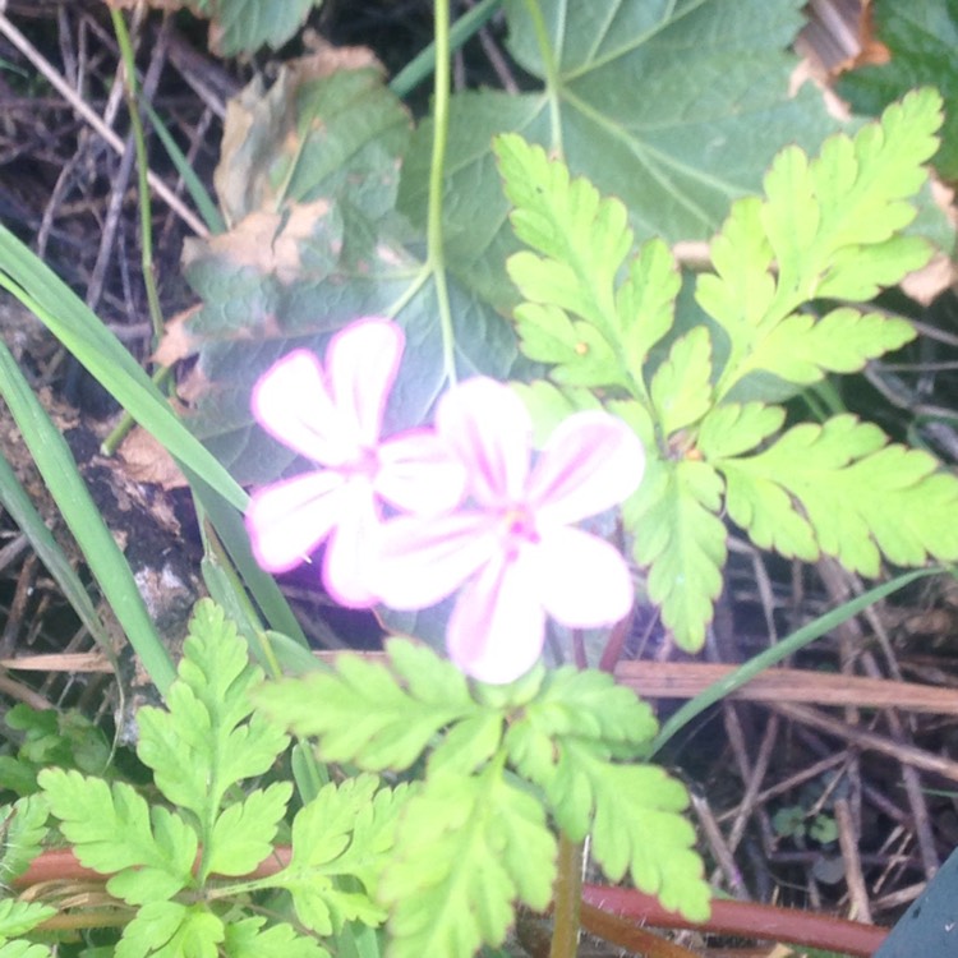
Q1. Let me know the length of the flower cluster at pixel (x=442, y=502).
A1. 2.5 cm or so.

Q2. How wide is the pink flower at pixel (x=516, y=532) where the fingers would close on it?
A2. Roughly 1.7 cm.

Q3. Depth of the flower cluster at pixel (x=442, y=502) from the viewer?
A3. It's 9.3 cm away.

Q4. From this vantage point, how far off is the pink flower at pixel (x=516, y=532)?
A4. About 9.5 cm.

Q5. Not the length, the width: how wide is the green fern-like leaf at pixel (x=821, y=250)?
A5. I'd say 1.3 cm.

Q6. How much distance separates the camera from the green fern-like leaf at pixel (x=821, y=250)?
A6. Maybe 9.6 cm.

